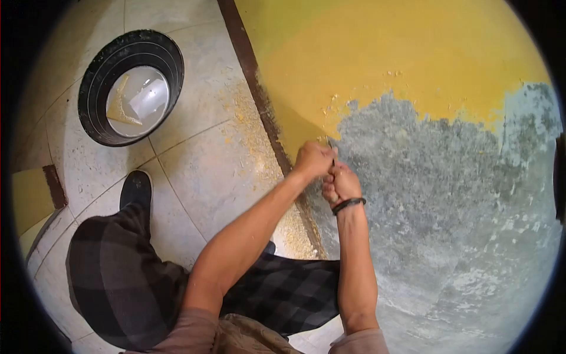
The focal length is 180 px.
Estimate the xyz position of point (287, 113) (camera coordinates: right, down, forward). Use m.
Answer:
(-0.008, -0.188, 0.507)

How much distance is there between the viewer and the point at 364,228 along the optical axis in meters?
0.308

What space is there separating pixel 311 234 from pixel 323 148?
500 mm

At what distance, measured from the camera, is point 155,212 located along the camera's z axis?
42.9 centimetres

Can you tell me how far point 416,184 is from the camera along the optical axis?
30.6 centimetres

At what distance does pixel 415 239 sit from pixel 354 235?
20.9 cm

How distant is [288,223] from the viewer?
747 millimetres

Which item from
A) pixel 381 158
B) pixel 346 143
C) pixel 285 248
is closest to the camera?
pixel 381 158

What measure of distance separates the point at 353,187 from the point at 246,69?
1.676 feet

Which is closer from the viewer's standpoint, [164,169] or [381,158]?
[381,158]

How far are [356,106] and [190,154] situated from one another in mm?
471

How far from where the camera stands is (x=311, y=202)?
2.146 feet

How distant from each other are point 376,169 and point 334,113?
6.16 inches

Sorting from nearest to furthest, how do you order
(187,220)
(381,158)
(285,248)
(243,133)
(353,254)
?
(353,254) < (381,158) < (187,220) < (243,133) < (285,248)

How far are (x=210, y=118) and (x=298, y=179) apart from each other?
373mm

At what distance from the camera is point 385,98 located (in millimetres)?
274

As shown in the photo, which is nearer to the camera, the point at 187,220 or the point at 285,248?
the point at 187,220

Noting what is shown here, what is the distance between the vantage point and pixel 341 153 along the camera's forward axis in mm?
432

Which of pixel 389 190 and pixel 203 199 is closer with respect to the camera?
pixel 389 190

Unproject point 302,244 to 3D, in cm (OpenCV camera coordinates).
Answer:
(5.6, 31.5, 81.7)

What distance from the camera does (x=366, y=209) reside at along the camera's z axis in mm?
454

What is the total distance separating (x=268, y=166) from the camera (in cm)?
65.9

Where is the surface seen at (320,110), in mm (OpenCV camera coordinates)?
(71, -160, 406)
